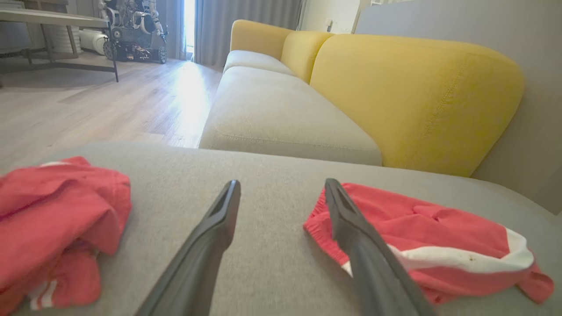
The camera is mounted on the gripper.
range the garment at (430, 237) to point (171, 75): 269 cm
point (476, 146) ↔ point (200, 41) distance: 355 cm
the garment at (430, 237) distance from lens: 23 cm
real distance point (232, 70) to point (489, 192): 131 cm
point (489, 192) distance from viewpoint: 48 cm
depth of point (476, 146): 64 cm
